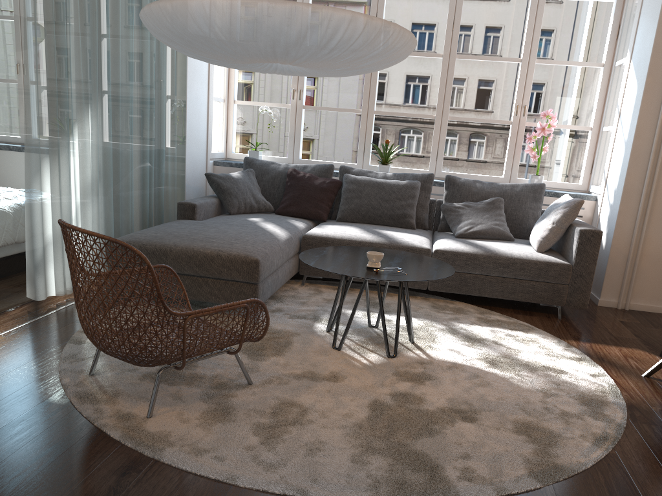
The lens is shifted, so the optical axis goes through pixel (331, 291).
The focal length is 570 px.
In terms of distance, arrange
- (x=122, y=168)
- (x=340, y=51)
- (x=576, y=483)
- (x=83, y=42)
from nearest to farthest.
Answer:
(x=576, y=483) < (x=340, y=51) < (x=83, y=42) < (x=122, y=168)

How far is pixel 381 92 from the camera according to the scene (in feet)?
193

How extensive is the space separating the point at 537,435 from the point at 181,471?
140 cm

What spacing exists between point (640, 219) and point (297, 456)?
137 inches

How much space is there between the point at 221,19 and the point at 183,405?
1663 millimetres

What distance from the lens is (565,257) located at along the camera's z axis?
13.5ft

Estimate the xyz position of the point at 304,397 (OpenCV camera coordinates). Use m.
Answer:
(-0.12, 0.46, 2.47)

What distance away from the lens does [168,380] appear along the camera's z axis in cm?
253

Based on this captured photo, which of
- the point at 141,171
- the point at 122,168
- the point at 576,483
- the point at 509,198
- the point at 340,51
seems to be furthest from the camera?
the point at 509,198

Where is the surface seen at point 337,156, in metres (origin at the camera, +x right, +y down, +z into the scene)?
(0.72, -14.25, 60.56)

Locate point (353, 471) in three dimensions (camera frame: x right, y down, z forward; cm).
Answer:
(8, 62, 195)

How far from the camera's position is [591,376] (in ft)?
9.75

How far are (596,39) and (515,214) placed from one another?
52341 millimetres

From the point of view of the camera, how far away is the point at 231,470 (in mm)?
1897

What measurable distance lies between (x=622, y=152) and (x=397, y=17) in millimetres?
58689

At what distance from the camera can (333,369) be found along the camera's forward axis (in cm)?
280

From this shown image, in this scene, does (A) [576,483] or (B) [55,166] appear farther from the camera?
(B) [55,166]

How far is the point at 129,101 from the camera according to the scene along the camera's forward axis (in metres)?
3.84

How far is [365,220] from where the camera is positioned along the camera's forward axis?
186 inches

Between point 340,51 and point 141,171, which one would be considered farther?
point 141,171

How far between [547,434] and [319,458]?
3.21ft

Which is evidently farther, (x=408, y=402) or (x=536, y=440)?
(x=408, y=402)

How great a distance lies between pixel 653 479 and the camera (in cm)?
207
